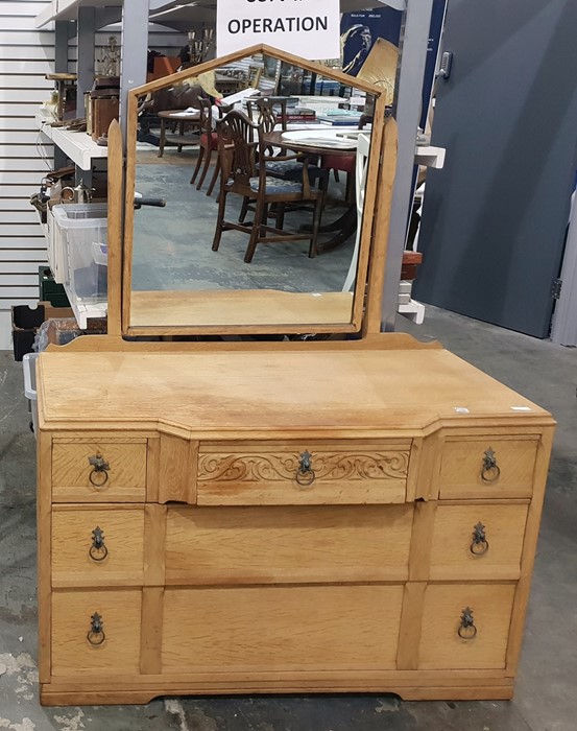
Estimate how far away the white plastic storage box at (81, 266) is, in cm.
295.9
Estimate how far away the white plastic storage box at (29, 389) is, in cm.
282.0
